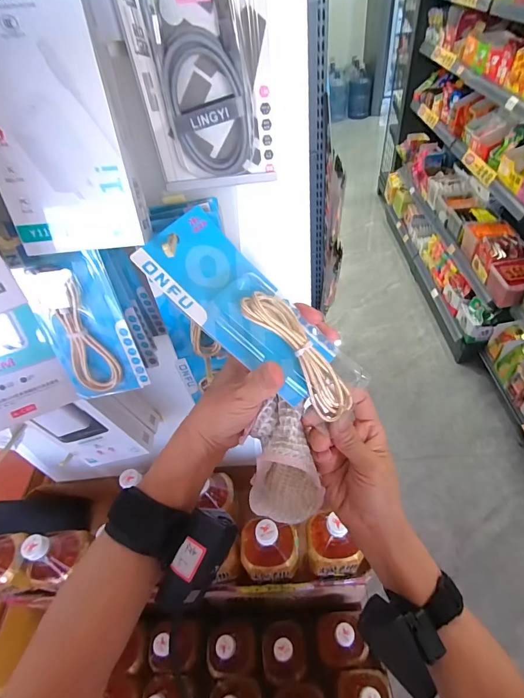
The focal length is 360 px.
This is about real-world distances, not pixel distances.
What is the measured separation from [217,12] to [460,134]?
2.065 m

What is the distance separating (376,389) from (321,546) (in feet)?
4.278

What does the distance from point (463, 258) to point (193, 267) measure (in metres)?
1.875

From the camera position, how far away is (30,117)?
22.6cm

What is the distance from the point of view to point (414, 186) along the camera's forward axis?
234.9 centimetres

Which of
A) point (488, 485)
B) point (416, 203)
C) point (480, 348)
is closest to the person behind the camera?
point (488, 485)

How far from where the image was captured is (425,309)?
2093 mm

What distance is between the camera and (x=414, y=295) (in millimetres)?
2216

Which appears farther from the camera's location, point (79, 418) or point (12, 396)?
point (79, 418)

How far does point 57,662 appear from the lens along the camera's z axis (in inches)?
8.70

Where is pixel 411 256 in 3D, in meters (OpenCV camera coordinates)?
(0.973, -0.591, 2.318)

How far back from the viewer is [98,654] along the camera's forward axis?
23.8cm

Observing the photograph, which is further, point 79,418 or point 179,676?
point 179,676

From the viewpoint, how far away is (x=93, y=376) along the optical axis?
1.105 ft

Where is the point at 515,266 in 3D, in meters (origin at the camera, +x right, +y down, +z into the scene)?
(1.080, -0.345, 1.499)

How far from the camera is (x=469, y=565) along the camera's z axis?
121.8cm

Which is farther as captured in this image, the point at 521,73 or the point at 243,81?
the point at 521,73

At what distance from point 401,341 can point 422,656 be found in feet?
6.515

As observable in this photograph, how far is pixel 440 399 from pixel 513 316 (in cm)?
46.6

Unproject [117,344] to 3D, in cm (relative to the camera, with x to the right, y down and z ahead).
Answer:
(-12.9, -0.3, 33.3)

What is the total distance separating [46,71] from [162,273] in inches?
4.87

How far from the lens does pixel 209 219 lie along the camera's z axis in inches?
11.38

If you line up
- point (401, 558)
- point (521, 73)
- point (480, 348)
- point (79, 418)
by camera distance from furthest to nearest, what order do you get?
point (480, 348) → point (521, 73) → point (79, 418) → point (401, 558)
